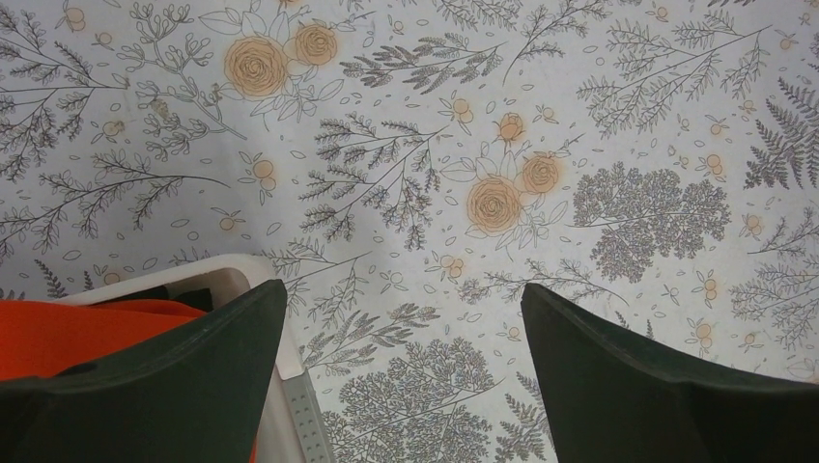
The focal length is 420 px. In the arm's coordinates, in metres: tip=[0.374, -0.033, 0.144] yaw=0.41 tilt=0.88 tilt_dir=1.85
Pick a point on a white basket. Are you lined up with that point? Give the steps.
White basket: pixel (203, 272)
Going straight down, the gripper lands at: (377, 262)
Error right in the picture ~ -0.086 m
Error up in the picture ~ 0.001 m
Picture right, in the arm's axes = (cos(yaw), sin(yaw)) = (cos(0.41), sin(0.41)) = (0.917, 0.399)
Picture up, in the arm's axes = (-sin(yaw), cos(yaw)) = (-0.399, 0.917)
Move = error right * picture right + error up * picture up = -0.086 * (0.917, 0.399) + 0.001 * (-0.399, 0.917) = (-0.079, -0.033) m
Goal = tip + move = (0.374, -0.033) + (-0.079, -0.033) = (0.295, -0.066) m
Length of the move = sqrt((-0.079)**2 + (-0.033)**2) = 0.086 m
Lined up (within 0.02 m)? 0.086 >= 0.02, so no
